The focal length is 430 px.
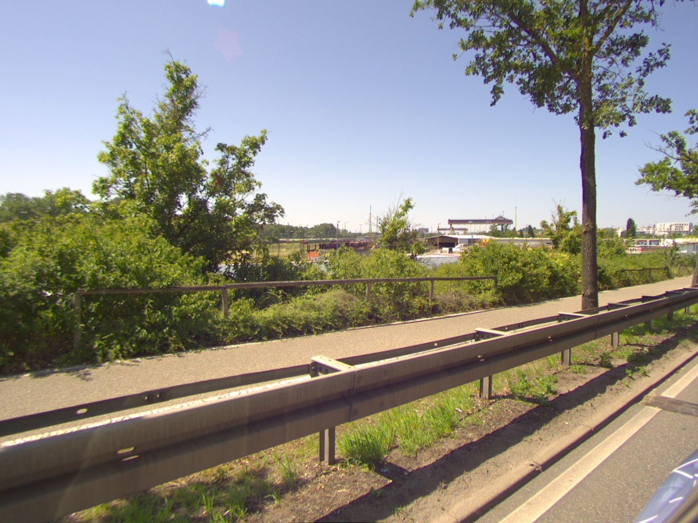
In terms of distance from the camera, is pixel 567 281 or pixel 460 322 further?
pixel 567 281

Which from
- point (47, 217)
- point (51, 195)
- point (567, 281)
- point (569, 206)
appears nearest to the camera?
point (47, 217)

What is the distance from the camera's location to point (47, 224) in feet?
19.9

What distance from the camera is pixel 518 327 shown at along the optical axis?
854 cm

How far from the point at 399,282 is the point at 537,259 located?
6895 millimetres

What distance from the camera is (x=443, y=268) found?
15.2m

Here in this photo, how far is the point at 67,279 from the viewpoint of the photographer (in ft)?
17.4

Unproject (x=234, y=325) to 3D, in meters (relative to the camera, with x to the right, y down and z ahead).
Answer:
(-1.75, 0.93, 6.55)

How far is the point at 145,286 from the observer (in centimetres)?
566

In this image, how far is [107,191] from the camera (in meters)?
9.09

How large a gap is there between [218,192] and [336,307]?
12.6 feet

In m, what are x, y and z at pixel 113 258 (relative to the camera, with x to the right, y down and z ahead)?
(-3.10, -0.04, 5.64)

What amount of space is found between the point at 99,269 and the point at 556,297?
13.1m

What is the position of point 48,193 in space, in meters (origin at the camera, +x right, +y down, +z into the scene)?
(-6.13, -1.33, 8.68)

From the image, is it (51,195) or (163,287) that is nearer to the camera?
(163,287)

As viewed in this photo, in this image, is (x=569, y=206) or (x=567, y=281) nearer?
(x=567, y=281)

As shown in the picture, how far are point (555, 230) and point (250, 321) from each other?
22.8m

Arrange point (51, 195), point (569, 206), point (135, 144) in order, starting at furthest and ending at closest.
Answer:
point (569, 206), point (51, 195), point (135, 144)

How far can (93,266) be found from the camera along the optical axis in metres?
5.43

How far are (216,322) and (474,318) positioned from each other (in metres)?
5.54

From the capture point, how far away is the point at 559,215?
25.2 meters

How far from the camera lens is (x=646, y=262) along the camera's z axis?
24565mm

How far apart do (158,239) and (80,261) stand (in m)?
1.67
